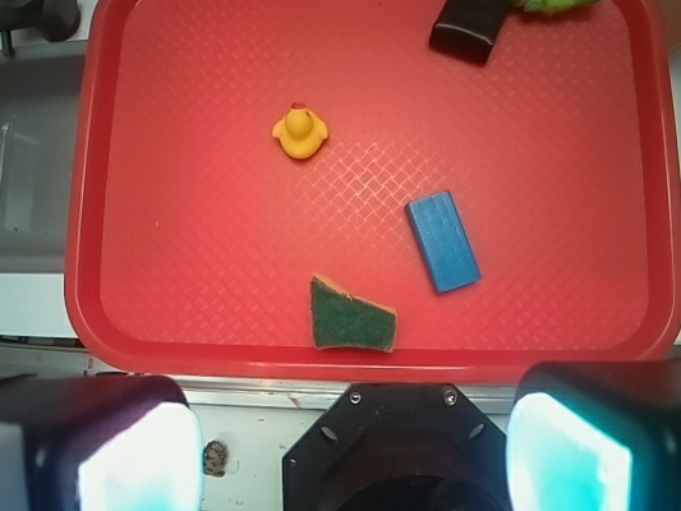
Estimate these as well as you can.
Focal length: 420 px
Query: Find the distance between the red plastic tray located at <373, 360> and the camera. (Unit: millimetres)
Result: 274
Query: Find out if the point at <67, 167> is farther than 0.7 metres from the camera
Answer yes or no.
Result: No.
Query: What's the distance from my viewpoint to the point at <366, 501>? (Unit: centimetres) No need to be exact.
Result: 20
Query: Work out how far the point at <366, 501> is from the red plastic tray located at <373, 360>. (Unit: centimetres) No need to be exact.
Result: 9
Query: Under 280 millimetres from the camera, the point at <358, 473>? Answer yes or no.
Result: Yes.
